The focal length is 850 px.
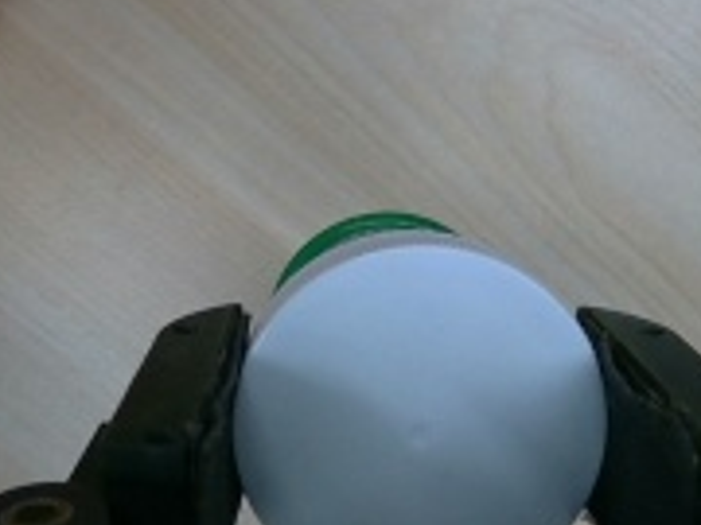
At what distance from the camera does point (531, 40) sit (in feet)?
0.62

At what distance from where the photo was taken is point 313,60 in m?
0.19

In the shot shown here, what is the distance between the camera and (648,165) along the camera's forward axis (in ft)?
0.64

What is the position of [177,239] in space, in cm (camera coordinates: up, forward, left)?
(0.5, 19.0, 3.9)

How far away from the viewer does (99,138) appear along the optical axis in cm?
18.7

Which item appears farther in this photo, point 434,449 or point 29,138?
point 29,138

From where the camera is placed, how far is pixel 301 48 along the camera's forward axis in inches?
7.37

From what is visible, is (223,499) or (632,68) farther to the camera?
(632,68)

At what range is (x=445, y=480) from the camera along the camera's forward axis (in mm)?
87

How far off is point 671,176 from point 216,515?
0.493 ft

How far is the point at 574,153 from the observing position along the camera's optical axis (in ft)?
0.63

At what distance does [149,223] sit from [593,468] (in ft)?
0.41

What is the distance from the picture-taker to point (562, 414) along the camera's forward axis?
0.09m

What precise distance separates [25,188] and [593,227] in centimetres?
12.8

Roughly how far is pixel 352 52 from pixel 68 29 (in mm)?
61

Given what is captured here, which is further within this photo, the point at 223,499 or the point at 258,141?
the point at 258,141

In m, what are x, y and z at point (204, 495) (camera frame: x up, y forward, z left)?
(-0.021, 0.074, 0.013)

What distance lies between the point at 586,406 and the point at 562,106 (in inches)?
4.57

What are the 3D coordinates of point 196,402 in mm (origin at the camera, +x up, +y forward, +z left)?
(-13, 79, 14)

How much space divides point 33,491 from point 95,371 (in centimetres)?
12.7

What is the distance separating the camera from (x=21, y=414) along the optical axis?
0.19 m
